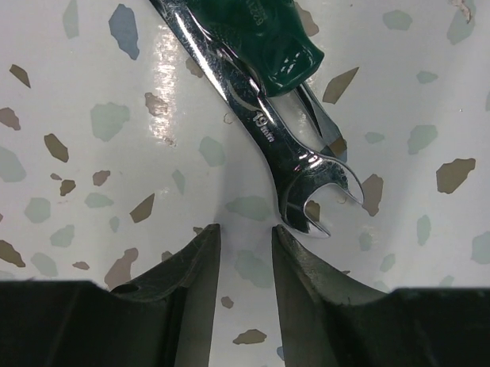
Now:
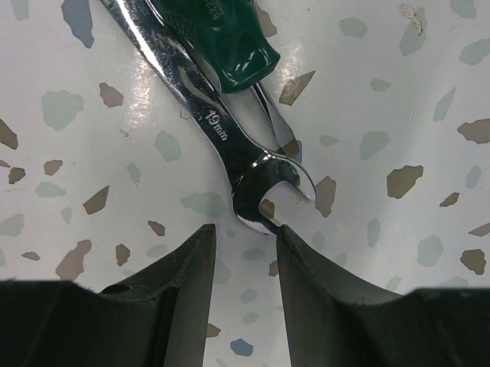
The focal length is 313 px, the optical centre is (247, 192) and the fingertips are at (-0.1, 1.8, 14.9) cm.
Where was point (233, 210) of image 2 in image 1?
[278, 213]
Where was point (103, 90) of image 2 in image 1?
[148, 100]
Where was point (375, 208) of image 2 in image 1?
[424, 205]
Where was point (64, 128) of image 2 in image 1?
[111, 138]
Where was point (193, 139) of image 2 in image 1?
[237, 143]
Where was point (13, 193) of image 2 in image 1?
[65, 205]
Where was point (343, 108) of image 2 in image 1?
[389, 104]
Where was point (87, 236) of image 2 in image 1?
[134, 244]
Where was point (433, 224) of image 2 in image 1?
[488, 219]
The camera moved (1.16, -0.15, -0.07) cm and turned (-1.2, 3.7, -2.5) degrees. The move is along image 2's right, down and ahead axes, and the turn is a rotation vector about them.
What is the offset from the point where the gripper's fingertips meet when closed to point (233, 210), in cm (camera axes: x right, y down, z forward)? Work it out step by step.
Same point in image 1: (278, 213)
Lens distortion: small
Without the rotation = (278, 213) rotated by (1.2, -3.7, 2.5) degrees = (257, 207)
Parallax in x = 257 - 233 = 24 px
Pixels from centre = 257 - 247 = 10 px
Depth = (focal length * move right - pixels from centre * move ahead) / parallax = (313 * 1.16 - 10 * (-0.07)) / 24 = (363.08 - (-0.7)) / 24 = 363.78 / 24 = 15.2 cm
Right of the camera = (x - centre x) * depth / focal length = (233 - 247) * 15.2 / 313 = -0.7 cm
Down from the camera = (y - centre y) * depth / focal length = (210 - 192) * 15.2 / 313 = 0.9 cm
Offset = (right, down, depth) - fingertips = (-0.7, 0.9, 15.2) - (-0.1, 1.8, 14.9) = (-0.6, -0.9, 0.3) cm
Would the fingertips close on that exact spot? maybe
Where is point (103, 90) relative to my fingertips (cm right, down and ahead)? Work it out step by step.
Same point in image 1: (148, 100)
Lens distortion: small
Without the rotation = (148, 100) rotated by (1.2, -3.7, 2.5) degrees = (129, 86)
Parallax in x = 129 - 103 = 26 px
Pixels from centre = 129 - 247 = -118 px
Depth = (focal length * move right - pixels from centre * move ahead) / parallax = (313 * 1.16 - (-118) * (-0.07)) / 26 = (363.08 - 8.26) / 26 = 354.82 / 26 = 13.6 cm
Right of the camera = (x - centre x) * depth / focal length = (103 - 247) * 13.6 / 313 = -6.3 cm
Down from the camera = (y - centre y) * depth / focal length = (90 - 192) * 13.6 / 313 = -4.4 cm
Offset = (right, down, depth) - fingertips = (-6.3, -4.4, 13.6) - (-0.1, 1.8, 14.9) = (-6.2, -6.2, -1.3) cm
Would the fingertips close on that exact spot? no
